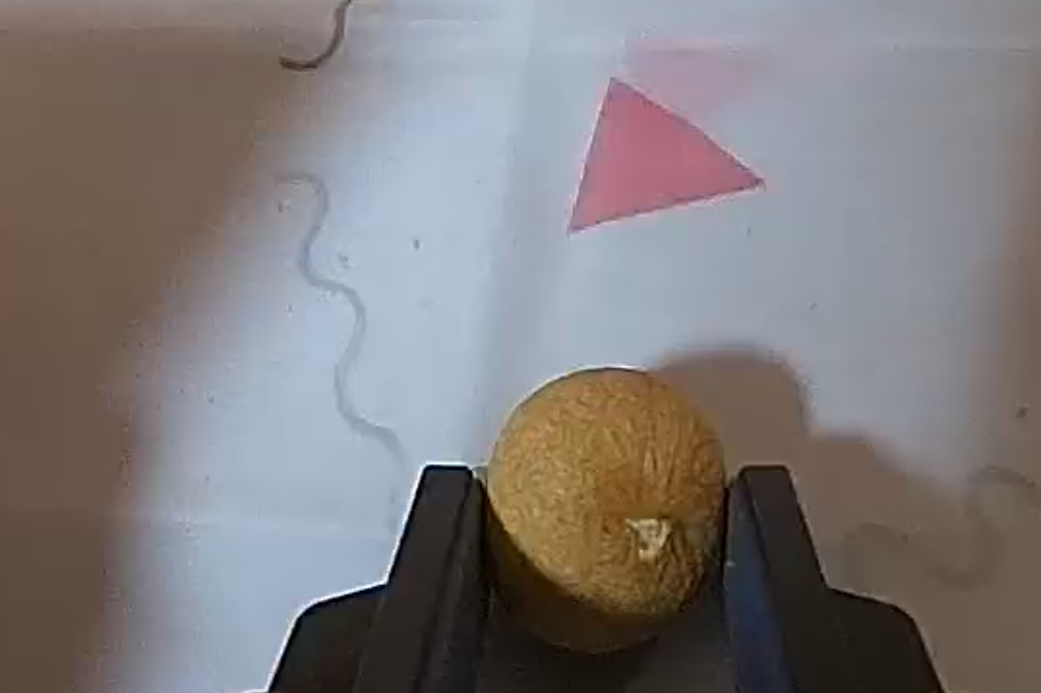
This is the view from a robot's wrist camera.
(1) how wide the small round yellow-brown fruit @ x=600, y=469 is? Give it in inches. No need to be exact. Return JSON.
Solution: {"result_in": 1}
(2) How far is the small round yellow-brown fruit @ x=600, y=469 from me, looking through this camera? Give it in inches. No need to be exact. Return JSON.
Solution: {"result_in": 4}
